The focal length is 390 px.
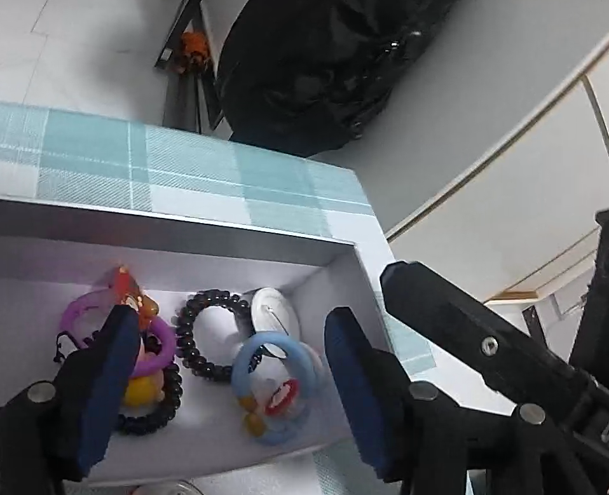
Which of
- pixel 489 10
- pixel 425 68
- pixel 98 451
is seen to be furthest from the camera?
pixel 425 68

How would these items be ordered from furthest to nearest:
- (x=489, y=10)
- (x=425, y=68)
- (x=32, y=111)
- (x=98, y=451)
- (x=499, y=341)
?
(x=425, y=68) → (x=489, y=10) → (x=32, y=111) → (x=499, y=341) → (x=98, y=451)

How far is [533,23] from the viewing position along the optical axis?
0.34m

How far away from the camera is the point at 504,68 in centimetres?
38.3

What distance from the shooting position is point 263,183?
0.974 feet

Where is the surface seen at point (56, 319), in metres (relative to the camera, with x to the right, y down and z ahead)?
(-0.112, 0.035, 0.152)

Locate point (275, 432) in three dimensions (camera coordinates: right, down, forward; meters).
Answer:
(-0.011, 0.094, 0.184)

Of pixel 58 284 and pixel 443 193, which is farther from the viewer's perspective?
pixel 443 193

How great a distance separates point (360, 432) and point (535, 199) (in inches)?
24.48

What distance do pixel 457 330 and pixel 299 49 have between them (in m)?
0.42

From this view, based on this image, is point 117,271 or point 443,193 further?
point 443,193

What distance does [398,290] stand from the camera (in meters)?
0.12

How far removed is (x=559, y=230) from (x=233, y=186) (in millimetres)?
812

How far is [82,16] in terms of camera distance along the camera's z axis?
910mm

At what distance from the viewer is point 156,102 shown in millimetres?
905

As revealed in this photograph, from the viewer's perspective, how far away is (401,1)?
35.8 centimetres

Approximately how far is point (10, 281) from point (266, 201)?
18.6 centimetres

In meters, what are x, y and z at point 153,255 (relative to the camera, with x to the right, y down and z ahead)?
(-0.066, 0.004, 0.164)

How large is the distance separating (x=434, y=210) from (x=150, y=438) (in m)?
0.44

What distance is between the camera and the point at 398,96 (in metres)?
0.51

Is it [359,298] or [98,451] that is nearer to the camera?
[98,451]

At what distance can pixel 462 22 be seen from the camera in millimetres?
420

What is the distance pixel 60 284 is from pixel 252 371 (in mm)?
108
